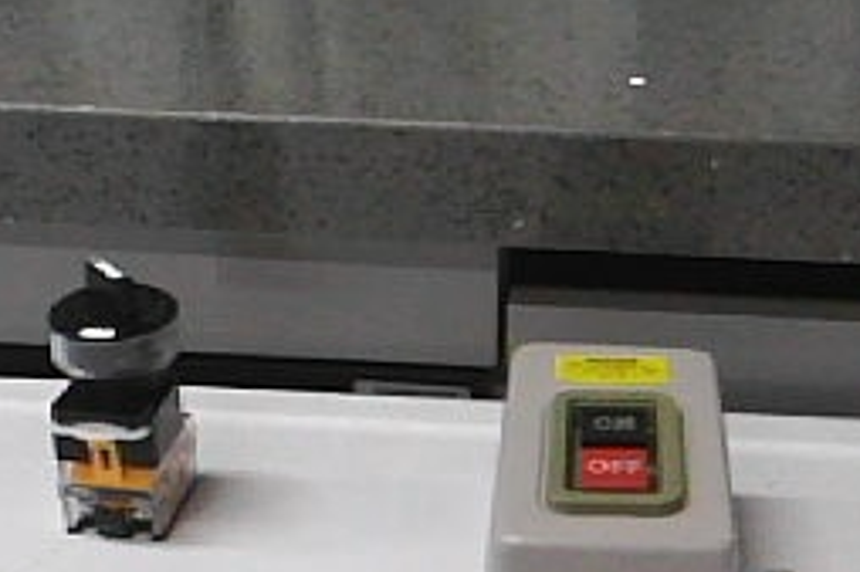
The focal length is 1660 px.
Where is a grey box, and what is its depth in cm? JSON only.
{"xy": [611, 566], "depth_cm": 37.8}
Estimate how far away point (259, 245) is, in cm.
52.7
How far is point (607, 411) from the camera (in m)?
0.425
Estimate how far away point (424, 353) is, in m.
0.544
